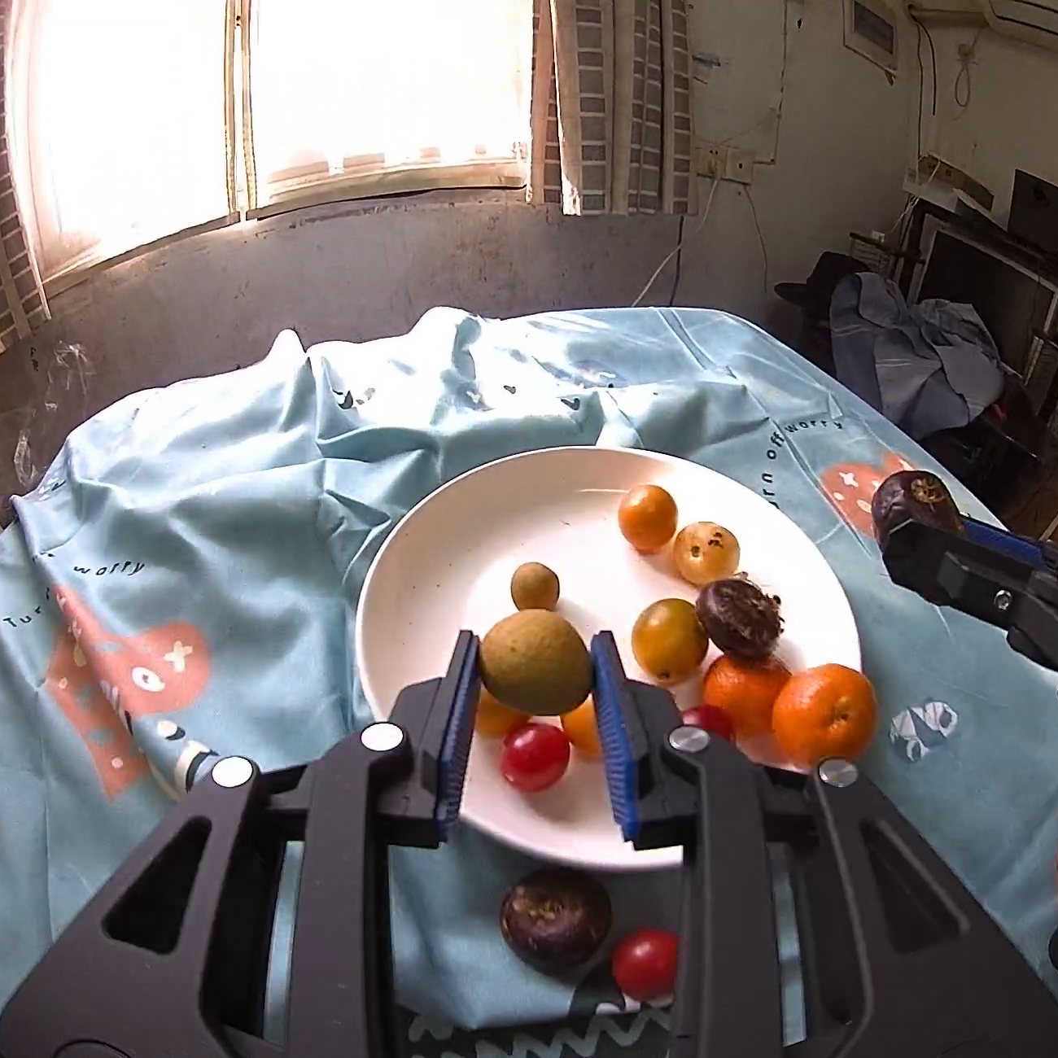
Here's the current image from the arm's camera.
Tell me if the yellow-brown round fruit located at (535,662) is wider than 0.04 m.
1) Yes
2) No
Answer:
2) No
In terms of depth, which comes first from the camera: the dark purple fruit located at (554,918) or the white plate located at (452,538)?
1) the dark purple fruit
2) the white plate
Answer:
1) the dark purple fruit
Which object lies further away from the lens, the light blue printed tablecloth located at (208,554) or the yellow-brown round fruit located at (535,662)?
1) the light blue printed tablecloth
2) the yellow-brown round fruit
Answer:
1) the light blue printed tablecloth
